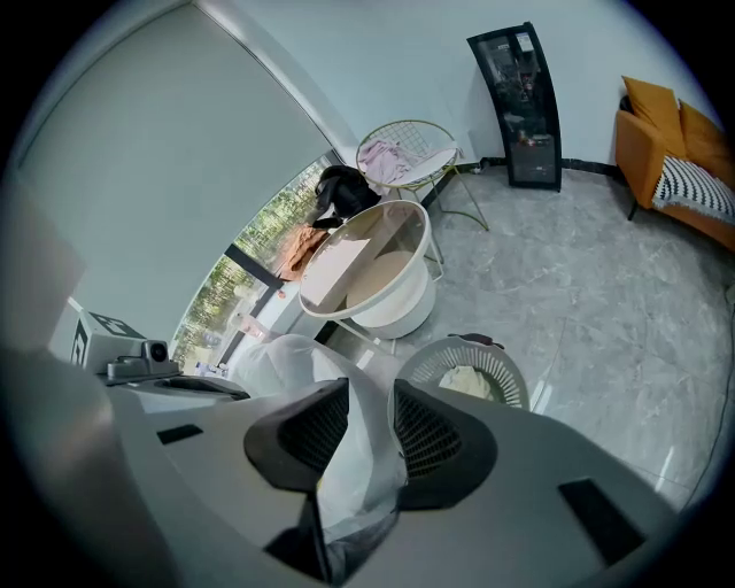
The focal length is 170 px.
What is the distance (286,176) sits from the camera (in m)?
0.826

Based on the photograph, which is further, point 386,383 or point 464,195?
point 464,195

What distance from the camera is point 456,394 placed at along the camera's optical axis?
0.072 m

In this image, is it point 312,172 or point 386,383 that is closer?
point 386,383

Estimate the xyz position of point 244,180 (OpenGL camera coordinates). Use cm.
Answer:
(-67.0, 61.0, -69.8)

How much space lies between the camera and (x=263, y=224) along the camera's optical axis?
1.067m

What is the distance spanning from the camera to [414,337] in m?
0.809

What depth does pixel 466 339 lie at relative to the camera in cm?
43.2

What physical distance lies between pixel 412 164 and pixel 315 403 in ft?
3.574

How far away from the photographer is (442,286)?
0.874m

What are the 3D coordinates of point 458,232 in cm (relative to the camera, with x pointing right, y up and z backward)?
(57.7, 40.9, -101.6)

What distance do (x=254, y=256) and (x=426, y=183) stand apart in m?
1.151

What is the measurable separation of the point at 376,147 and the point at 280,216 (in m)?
0.817

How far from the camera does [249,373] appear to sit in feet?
2.244

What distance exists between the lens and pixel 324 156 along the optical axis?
1.084 meters

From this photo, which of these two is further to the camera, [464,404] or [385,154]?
[385,154]

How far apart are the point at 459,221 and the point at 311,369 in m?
1.246

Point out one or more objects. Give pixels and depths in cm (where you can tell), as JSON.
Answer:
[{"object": "basket", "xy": [505, 371], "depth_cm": 36.8}, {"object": "white garment", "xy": [351, 471]}, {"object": "orange sofa", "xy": [677, 142]}]
